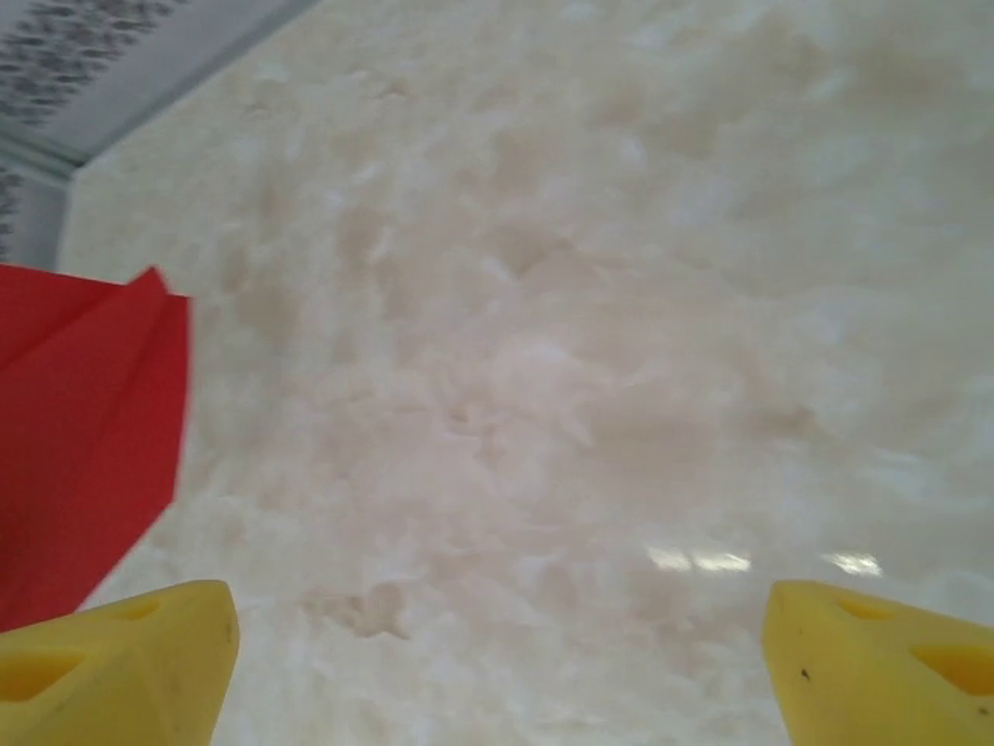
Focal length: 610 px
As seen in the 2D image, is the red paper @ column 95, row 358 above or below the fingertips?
Above.
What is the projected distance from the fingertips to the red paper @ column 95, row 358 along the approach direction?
Roughly 144 mm.
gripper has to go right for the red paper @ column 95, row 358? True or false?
False.
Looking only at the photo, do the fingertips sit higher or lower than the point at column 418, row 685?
Higher.
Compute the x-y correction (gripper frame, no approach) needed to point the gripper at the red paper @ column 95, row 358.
154 mm to the left and 21 mm down.
